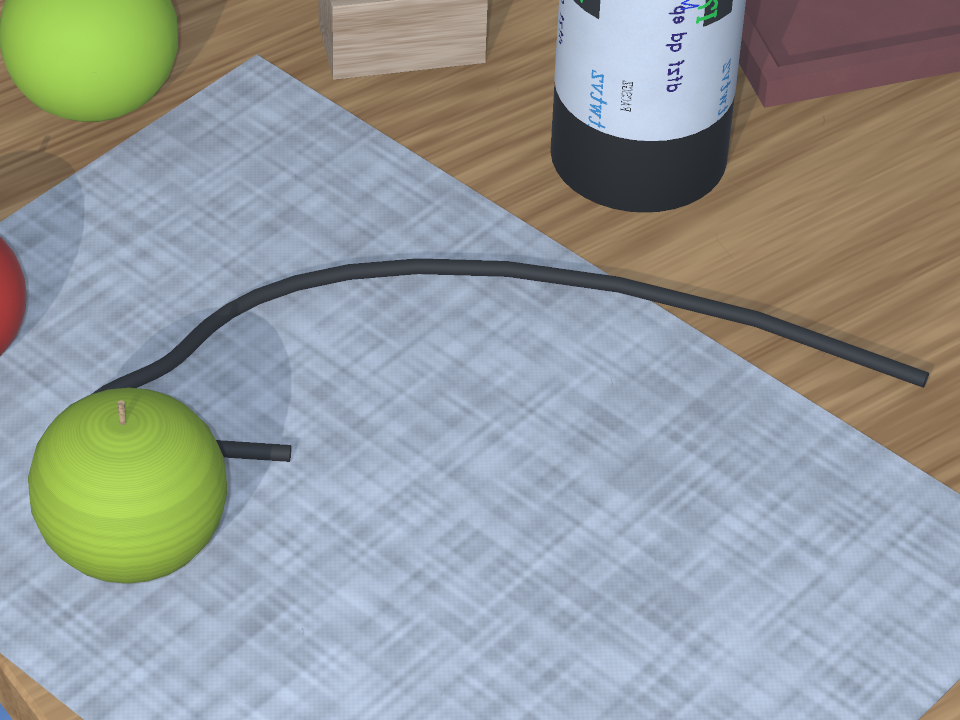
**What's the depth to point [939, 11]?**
1.4 metres

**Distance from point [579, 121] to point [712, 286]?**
0.1 metres

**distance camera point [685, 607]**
1.1 metres

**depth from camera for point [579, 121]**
1.2 metres

